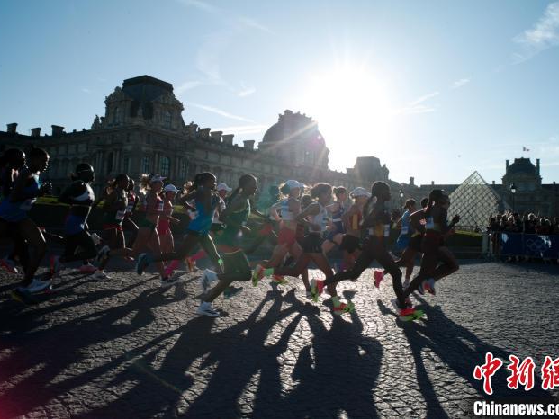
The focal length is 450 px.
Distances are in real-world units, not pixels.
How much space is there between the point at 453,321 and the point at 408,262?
79.4 inches

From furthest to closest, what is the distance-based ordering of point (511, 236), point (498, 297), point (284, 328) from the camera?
point (511, 236) > point (498, 297) > point (284, 328)

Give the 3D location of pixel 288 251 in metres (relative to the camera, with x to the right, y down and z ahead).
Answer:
(0.14, 0.67, 7.14)

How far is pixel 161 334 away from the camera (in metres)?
4.45

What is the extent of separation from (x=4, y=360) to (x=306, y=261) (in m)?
4.05

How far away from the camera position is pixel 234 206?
6.21 m

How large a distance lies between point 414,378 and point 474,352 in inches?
45.0

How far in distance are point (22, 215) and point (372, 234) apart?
4349 millimetres

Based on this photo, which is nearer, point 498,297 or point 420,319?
point 420,319

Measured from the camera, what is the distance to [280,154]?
7707 cm

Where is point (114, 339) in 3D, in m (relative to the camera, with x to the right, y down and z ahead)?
(-1.54, 1.22, 4.17)

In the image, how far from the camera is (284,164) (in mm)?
71580

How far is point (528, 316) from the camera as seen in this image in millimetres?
6340

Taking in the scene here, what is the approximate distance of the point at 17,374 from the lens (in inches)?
124

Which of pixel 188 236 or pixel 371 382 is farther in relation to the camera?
pixel 188 236

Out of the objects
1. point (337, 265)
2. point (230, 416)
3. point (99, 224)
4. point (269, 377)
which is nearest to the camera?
point (230, 416)

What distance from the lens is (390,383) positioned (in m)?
3.45

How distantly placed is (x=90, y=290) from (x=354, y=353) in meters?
4.13

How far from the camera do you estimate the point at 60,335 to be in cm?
417

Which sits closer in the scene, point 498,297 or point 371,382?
point 371,382

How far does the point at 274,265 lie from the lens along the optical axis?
6949mm

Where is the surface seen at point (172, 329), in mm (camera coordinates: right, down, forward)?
(-1120, 1256, 4665)

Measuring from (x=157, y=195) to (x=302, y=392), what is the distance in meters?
5.78
